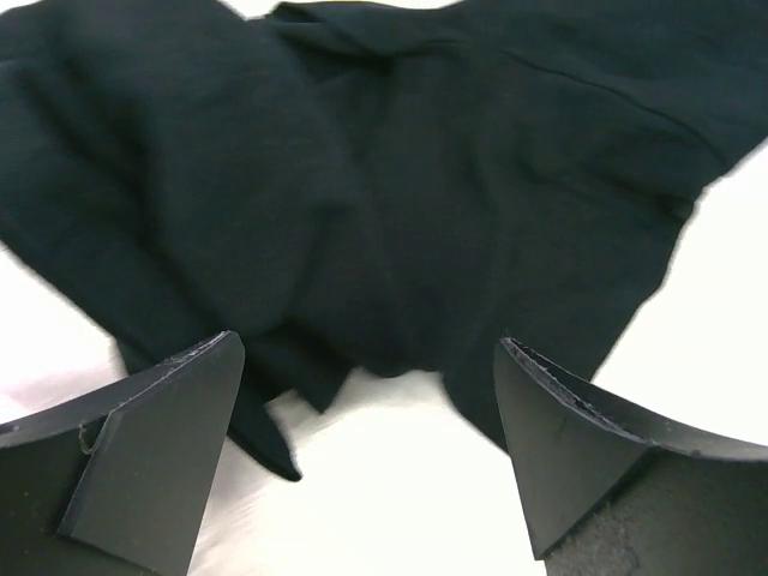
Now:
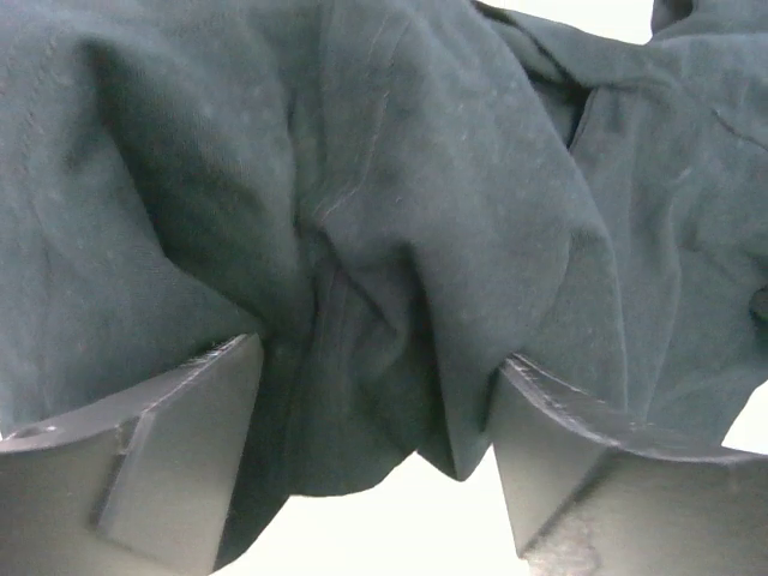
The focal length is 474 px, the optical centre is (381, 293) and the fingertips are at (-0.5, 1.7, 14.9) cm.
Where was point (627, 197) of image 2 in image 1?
[434, 150]
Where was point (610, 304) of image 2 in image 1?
[368, 260]
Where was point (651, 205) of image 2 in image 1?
[468, 151]
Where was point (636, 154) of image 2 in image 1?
[441, 108]
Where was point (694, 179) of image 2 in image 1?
[505, 119]
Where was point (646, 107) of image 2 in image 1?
[444, 64]
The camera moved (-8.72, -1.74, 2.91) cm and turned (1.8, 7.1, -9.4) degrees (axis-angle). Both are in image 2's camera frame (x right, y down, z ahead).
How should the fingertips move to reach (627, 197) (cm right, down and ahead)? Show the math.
In image 1: (434, 150)
Lens distortion: small
Without the rotation = (434, 150) rotated by (-1.8, -7.1, 9.4) degrees = (396, 173)
Disparity in x = 396 − 627 = -231 px
Pixels from centre = 396 − 381 = 15 px
Depth = (focal length × move right − pixels from centre × move ahead) / disparity = (474 × (-8.72) − 15 × 2.91) / (-231) = (-4133.28 − 43.65) / (-231) = -4176.93 / (-231) = 18.1 cm
Right of the camera = (x − centre x) × depth / focal length = (627 − 381) × 18.1 / 474 = 9.4 cm
Down from the camera = (y − centre y) × depth / focal length = (197 − 293) × 18.1 / 474 = -3.7 cm
Offset = (right, down, depth) − fingertips = (9.4, -3.7, 18.1) − (-0.5, 1.7, 14.9) = (9.9, -5.4, 3.2) cm
Between the fingers? no
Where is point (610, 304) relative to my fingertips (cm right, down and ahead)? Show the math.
In image 1: (368, 260)
Lens distortion: small
Without the rotation = (368, 260) rotated by (-1.8, -7.1, 9.4) degrees = (313, 268)
Disparity in x = 313 − 610 = -297 px
Pixels from centre = 313 − 381 = -68 px
Depth = (focal length × move right − pixels from centre × move ahead) / disparity = (474 × (-8.72) − (-68) × 2.91) / (-297) = (-4133.28 − (-197.88)) / (-297) = -3935.4 / (-297) = 13.3 cm
Right of the camera = (x − centre x) × depth / focal length = (610 − 381) × 13.3 / 474 = 6.4 cm
Down from the camera = (y − centre y) × depth / focal length = (304 − 293) × 13.3 / 474 = 0.3 cm
Offset = (right, down, depth) − fingertips = (6.4, 0.3, 13.3) − (-0.5, 1.7, 14.9) = (6.9, -1.4, -1.6) cm
Between the fingers? no
